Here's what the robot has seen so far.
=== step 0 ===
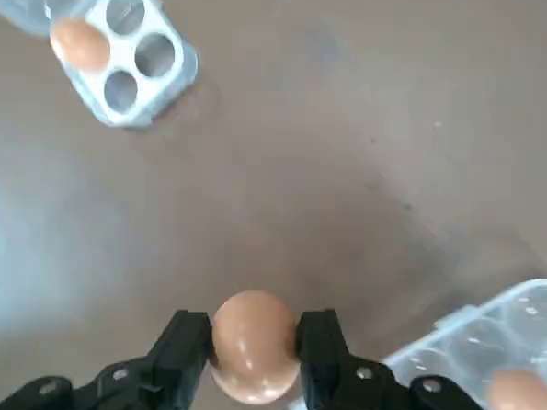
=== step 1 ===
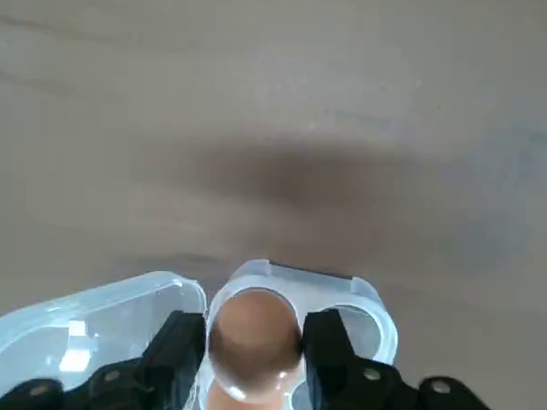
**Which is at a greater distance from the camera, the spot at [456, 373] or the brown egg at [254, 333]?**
spot at [456, 373]

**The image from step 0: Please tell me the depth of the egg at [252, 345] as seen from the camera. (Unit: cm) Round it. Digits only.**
12

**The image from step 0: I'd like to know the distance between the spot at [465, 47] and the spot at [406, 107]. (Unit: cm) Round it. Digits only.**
6

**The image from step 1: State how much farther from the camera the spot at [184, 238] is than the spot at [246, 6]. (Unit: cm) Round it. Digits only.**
3

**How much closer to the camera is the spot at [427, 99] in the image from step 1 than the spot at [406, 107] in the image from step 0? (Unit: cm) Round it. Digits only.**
9

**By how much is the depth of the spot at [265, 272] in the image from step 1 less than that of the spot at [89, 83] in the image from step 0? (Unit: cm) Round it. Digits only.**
13

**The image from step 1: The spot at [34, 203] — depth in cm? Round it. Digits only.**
23

